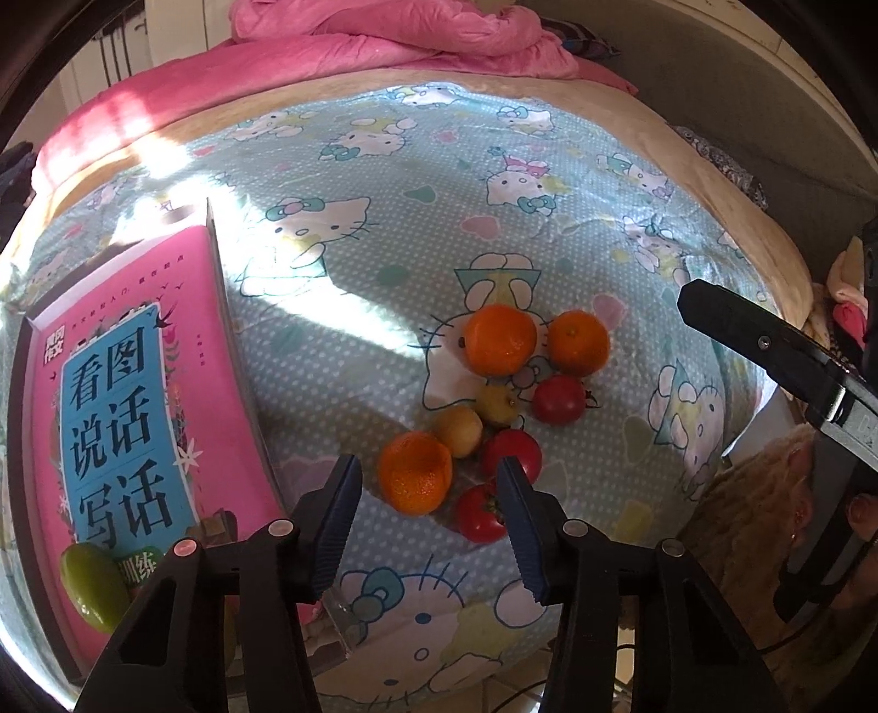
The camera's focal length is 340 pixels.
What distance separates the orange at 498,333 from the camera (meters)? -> The distance from the camera to the orange at 498,333 is 0.175 meters.
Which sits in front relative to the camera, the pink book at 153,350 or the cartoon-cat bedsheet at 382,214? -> In the comparison between the pink book at 153,350 and the cartoon-cat bedsheet at 382,214, the closer to the camera is the pink book.
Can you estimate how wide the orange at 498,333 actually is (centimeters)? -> To fit around the orange at 498,333, the fingers should spread 4.0 centimeters.
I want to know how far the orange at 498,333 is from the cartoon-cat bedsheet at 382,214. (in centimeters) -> The segment joining the orange at 498,333 and the cartoon-cat bedsheet at 382,214 has a length of 14.2 centimeters.
